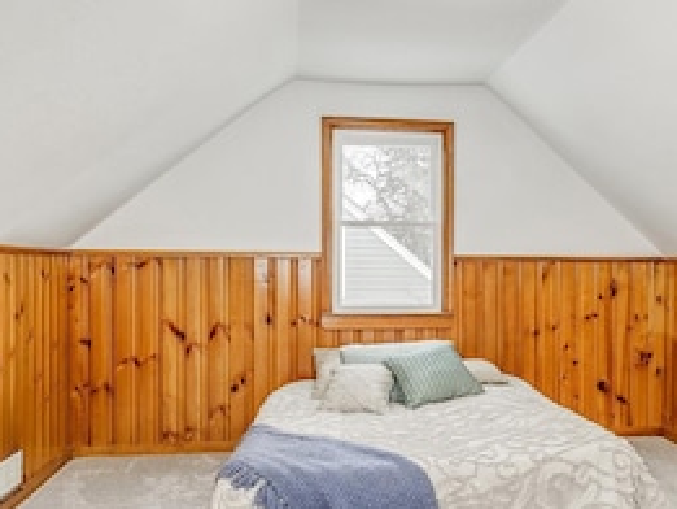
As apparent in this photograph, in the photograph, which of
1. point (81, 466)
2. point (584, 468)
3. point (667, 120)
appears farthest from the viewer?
point (81, 466)

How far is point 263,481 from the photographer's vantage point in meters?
2.61

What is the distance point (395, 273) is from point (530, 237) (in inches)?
32.3

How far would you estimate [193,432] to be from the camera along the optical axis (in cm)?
451

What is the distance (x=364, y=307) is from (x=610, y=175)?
5.14ft

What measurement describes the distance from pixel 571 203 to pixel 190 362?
236 cm

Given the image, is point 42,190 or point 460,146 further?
point 460,146

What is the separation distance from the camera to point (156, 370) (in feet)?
14.8

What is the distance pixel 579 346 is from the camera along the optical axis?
4.60 metres

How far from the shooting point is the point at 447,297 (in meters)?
4.59

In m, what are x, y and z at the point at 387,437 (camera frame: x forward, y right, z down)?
(2.98, 0.19, 0.68)

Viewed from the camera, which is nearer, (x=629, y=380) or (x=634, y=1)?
(x=634, y=1)

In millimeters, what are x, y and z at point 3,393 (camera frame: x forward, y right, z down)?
(3601, -1382, 591)

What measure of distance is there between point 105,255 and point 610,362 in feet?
9.59

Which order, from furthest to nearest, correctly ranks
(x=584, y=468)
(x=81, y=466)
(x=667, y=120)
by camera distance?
(x=81, y=466) → (x=667, y=120) → (x=584, y=468)

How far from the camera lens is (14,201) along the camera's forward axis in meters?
3.21

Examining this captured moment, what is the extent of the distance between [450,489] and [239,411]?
6.97 ft

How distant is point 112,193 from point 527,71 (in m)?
2.13

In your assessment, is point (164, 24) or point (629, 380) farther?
point (629, 380)

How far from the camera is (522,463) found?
103 inches

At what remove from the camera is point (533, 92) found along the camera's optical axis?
162 inches

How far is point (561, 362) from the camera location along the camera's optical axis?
4585 millimetres

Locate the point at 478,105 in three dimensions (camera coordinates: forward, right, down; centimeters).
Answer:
(463, 83, -86)
